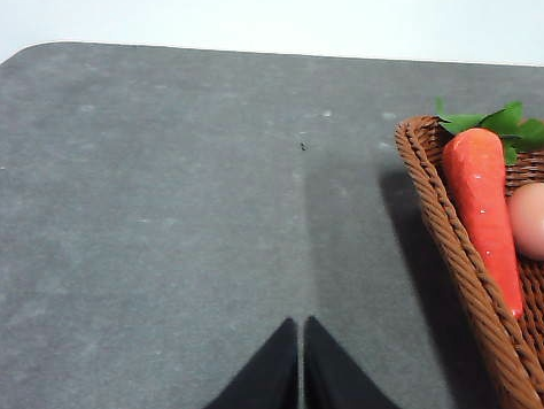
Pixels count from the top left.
How much farther from the camera is the red-orange carrot at pixel (487,207) than the brown wicker basket at pixel (476,322)?
Depth difference is 9cm.
Depth estimate for the spot at (1,177), please.
The camera is 41cm from the spot at (1,177).
Can you measure the red-orange carrot at pixel (487,207) to the brown wicker basket at pixel (476,322)?
Close to 11cm.
What's the z-distance of the spot at (270,205) from the camera?
Approximately 39cm.
Roughly how far is the spot at (270,205) from the spot at (16,269) in the actual scene?
Around 17cm, point to point.
Need depth of the spot at (317,175) from the camera.
Roughly 43cm.
Find the depth of the spot at (16,269).
Looks like 32cm.
Between the spot at (119,87) and the spot at (137,154), which is further from where the shot was taken?
That's the spot at (119,87).
